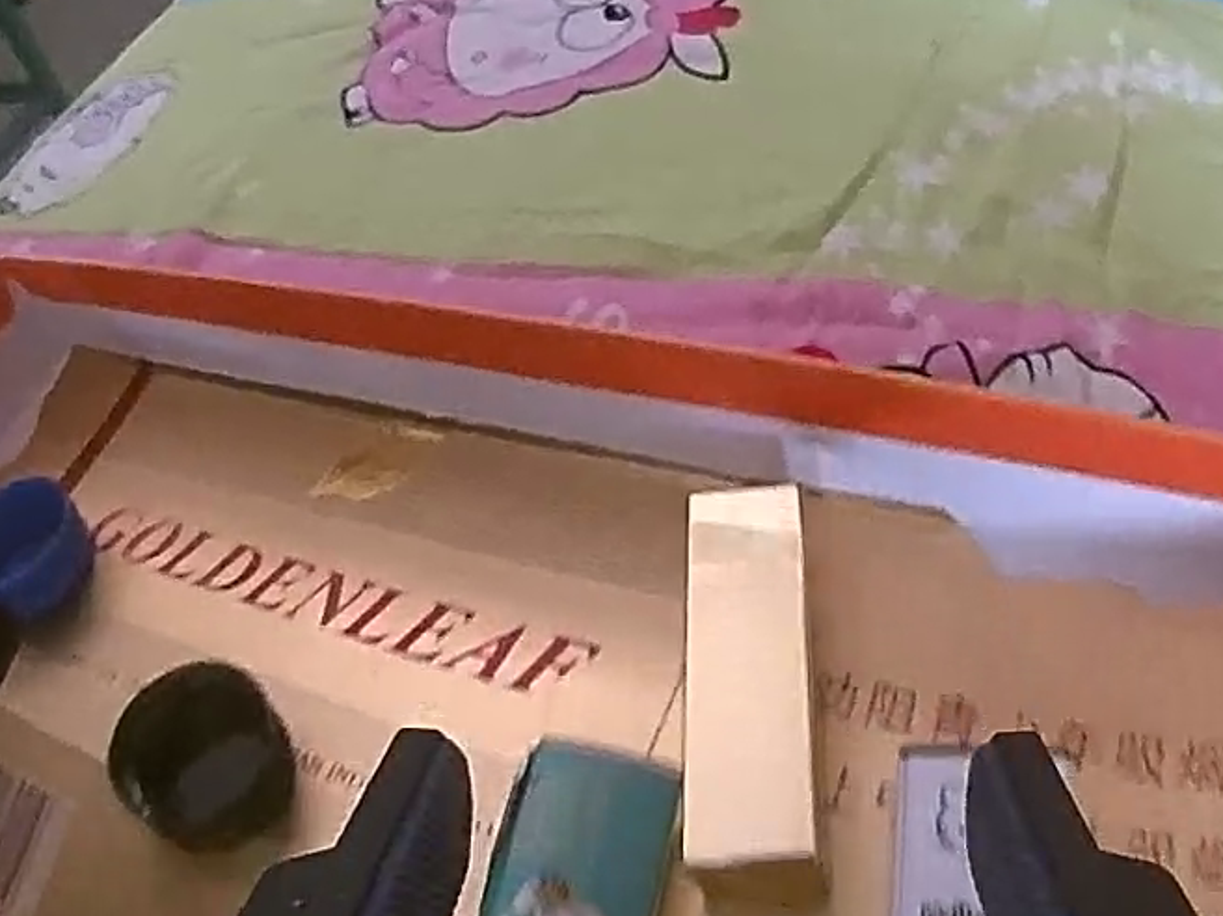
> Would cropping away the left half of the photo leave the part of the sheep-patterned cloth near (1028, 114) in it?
Yes
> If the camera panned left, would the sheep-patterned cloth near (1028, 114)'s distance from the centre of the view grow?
Yes
